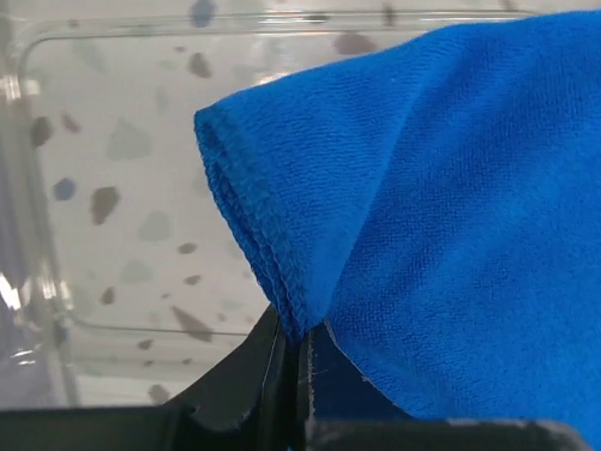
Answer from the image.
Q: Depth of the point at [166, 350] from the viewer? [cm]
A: I'd estimate 30.5 cm.
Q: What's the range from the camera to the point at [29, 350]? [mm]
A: The point at [29, 350] sits about 311 mm away.
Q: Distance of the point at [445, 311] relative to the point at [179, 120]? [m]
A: The distance is about 0.184 m.
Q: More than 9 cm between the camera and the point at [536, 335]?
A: Yes
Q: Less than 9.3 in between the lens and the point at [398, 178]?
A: Yes
